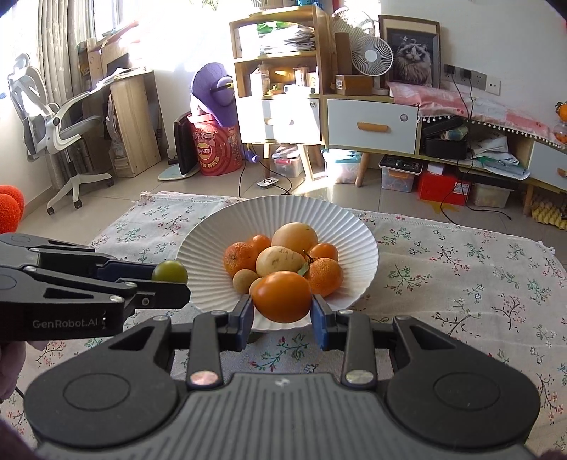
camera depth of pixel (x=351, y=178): 115.2 cm
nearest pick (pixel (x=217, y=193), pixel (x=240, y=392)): pixel (x=240, y=392)
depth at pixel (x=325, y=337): 9.8 cm
